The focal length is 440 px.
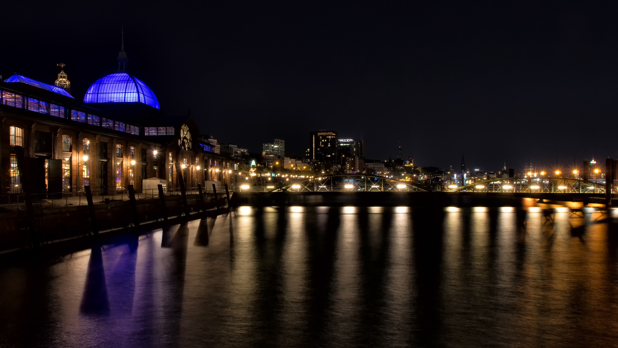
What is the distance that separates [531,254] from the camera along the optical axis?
892 inches

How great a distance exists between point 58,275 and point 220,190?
56.0 meters

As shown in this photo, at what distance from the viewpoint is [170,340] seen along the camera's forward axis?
31.8 ft

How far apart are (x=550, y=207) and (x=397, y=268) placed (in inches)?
2380

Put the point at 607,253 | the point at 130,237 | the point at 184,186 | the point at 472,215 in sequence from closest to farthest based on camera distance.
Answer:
the point at 607,253, the point at 130,237, the point at 184,186, the point at 472,215

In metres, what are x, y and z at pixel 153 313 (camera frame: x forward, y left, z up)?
(11.86, 4.21, -3.75)

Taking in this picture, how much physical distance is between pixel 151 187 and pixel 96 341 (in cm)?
4572

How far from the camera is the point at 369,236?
30.3 m

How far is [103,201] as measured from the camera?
31812mm

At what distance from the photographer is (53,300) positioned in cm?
1352

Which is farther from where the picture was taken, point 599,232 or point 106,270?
point 599,232

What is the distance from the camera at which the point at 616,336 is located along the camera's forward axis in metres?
9.92

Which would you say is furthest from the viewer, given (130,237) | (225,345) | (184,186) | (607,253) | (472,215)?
(472,215)

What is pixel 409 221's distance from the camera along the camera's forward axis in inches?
1672

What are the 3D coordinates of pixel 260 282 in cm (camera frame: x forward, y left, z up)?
(1573, 172, -386)

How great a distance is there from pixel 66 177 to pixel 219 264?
2728 cm

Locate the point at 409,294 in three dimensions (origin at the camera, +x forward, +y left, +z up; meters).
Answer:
(13.83, -3.16, -3.79)

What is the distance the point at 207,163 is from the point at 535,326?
73355 millimetres

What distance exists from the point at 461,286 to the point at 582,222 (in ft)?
108

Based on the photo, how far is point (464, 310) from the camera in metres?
12.0

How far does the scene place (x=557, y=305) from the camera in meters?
12.6

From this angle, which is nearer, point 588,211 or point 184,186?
point 184,186
